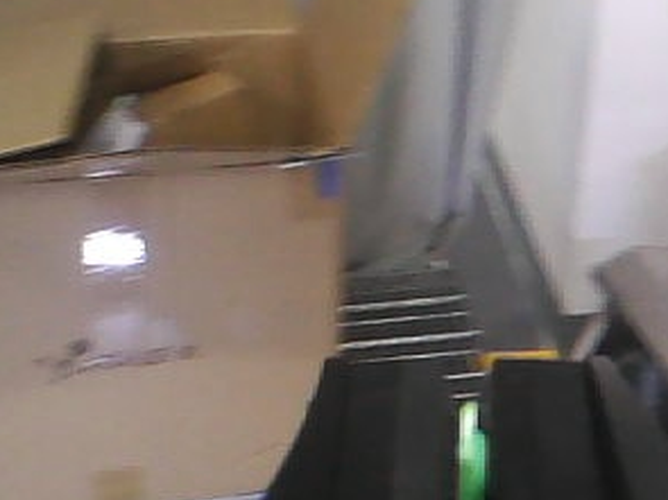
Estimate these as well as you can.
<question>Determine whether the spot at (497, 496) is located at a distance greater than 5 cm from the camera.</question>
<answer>Yes.</answer>
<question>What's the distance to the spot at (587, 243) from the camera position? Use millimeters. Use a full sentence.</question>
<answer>From the viewpoint of this photo, the spot at (587, 243) is 1810 mm away.</answer>
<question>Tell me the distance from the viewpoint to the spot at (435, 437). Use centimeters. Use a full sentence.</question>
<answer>From where the picture was taken, the spot at (435, 437) is about 9.7 cm away.</answer>
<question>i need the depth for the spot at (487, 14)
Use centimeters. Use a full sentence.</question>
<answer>The z-distance from the camera to the spot at (487, 14) is 167.7 cm.</answer>
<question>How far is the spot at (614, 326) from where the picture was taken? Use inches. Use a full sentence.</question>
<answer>The z-distance from the camera to the spot at (614, 326) is 58.9 in.</answer>
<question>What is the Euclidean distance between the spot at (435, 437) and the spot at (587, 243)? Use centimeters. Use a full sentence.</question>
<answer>A straight line from the spot at (435, 437) to the spot at (587, 243) would be 176.0 cm long.</answer>
